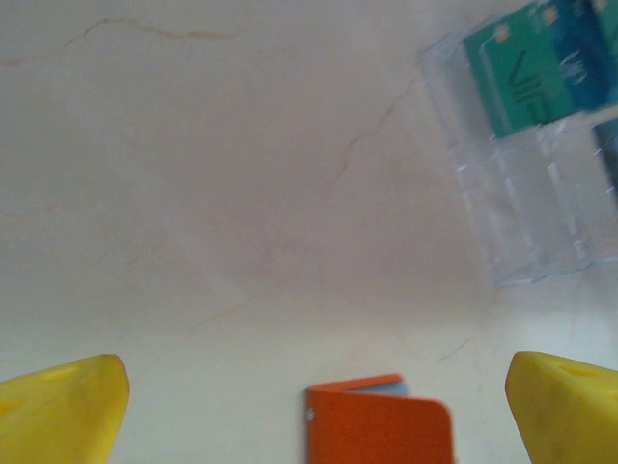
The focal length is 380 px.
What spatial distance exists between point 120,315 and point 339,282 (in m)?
0.123

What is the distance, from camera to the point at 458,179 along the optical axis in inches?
11.99

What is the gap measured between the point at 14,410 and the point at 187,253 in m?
0.133

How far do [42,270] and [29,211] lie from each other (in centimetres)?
2.7

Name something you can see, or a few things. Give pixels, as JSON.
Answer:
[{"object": "clear plastic packet", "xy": [517, 193]}]

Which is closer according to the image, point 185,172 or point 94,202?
point 94,202

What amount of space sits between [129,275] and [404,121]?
217 mm

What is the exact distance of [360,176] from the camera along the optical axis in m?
0.259

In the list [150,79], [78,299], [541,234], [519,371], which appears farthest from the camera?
[541,234]

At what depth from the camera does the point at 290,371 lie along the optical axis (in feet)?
0.694

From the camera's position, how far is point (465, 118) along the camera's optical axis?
31.7cm

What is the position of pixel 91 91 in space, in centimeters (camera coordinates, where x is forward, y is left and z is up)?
(18.9, 11.0, 7.0)

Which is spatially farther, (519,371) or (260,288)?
(260,288)

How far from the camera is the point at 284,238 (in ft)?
0.737

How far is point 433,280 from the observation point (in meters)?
0.273

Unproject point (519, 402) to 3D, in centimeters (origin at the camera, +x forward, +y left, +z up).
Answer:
(9.0, -5.0, -4.1)

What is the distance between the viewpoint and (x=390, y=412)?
0.218 m

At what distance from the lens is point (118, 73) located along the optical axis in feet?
0.647
